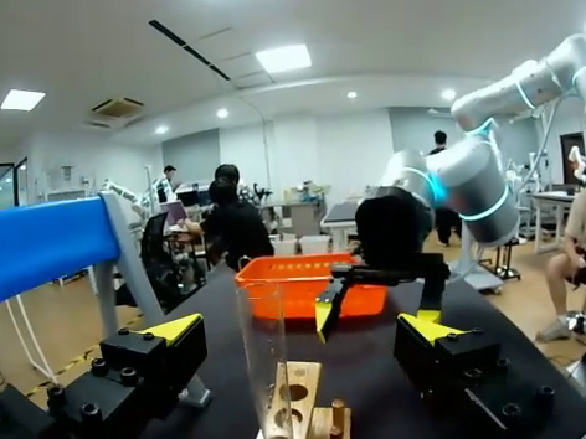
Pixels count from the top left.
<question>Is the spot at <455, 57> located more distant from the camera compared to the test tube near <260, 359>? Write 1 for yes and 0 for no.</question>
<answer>1</answer>
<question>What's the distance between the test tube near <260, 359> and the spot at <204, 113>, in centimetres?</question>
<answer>It comes to 487.8 cm.</answer>
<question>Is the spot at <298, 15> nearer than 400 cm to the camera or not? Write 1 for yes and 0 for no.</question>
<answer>1</answer>
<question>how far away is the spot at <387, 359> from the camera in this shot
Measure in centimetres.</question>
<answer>Approximately 32.9 cm.</answer>
